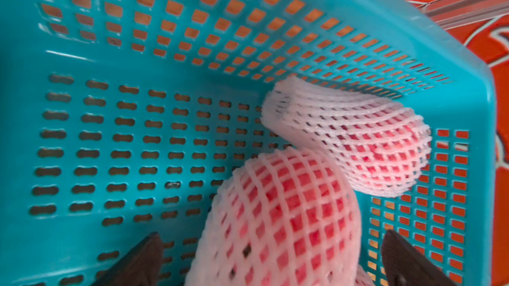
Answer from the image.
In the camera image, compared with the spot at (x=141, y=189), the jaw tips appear lower.
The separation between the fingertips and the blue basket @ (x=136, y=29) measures 0.110m.
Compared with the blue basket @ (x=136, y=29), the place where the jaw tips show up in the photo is lower.
